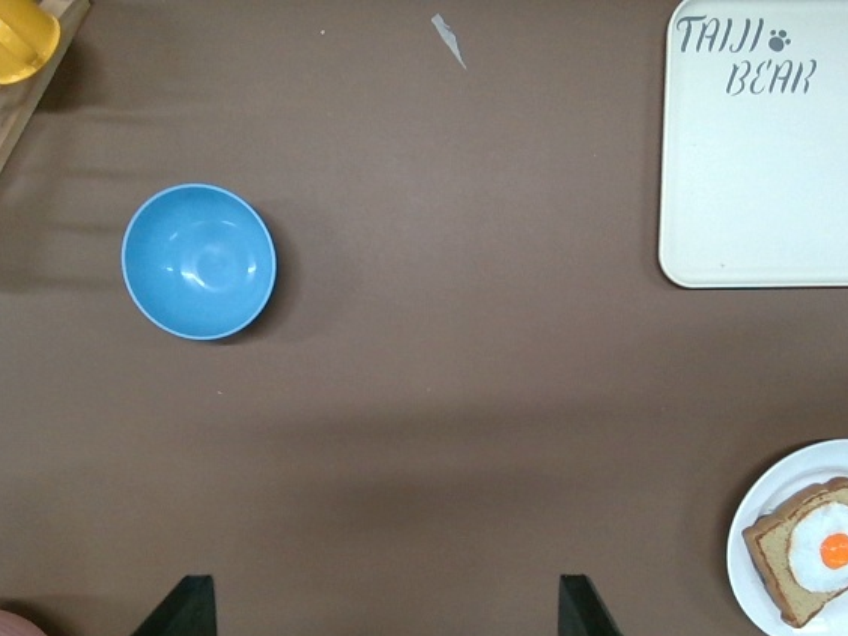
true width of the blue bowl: 0.13 metres
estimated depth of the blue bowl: 0.54 metres
